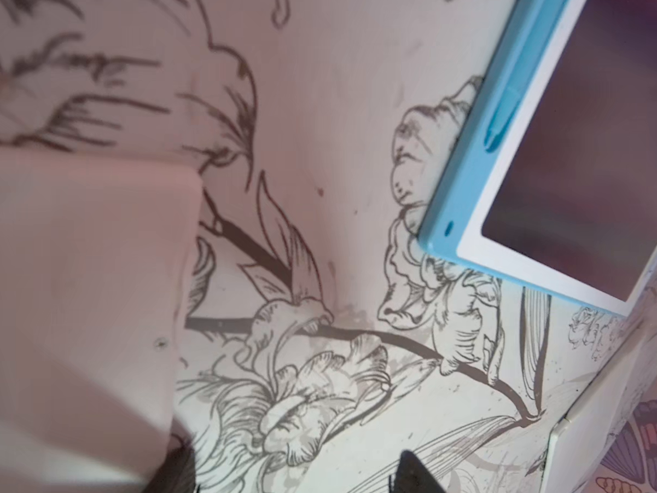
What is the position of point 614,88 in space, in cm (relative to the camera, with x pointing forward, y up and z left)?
(14.4, 5.2, -10.1)

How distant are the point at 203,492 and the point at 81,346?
41 millimetres

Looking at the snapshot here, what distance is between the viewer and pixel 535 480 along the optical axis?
34.9cm

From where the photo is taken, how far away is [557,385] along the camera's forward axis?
0.267 m

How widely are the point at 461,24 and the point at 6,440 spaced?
125mm

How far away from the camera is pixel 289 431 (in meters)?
0.108

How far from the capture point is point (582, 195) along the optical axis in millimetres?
160

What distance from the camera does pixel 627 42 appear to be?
137 millimetres

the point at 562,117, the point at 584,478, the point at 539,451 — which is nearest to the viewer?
the point at 562,117

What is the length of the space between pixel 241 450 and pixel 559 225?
143 mm

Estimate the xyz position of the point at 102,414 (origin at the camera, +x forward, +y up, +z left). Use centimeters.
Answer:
(6.9, -3.2, 4.6)

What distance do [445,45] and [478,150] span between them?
1.13 inches

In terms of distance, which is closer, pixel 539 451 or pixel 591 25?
pixel 591 25

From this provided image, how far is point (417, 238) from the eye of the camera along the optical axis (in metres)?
0.112

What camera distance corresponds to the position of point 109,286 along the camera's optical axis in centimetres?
6.3

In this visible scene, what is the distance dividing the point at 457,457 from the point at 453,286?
11.8 cm

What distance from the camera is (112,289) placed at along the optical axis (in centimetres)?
6.3

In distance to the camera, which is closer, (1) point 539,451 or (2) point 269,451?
(2) point 269,451

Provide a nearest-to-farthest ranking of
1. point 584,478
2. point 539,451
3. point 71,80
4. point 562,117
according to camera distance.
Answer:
1. point 71,80
2. point 562,117
3. point 539,451
4. point 584,478

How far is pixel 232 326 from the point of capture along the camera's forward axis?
3.23 inches

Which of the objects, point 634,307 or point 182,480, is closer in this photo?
point 182,480

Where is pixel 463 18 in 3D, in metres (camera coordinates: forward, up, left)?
(0.093, 0.050, -0.031)

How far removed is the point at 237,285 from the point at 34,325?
0.037m
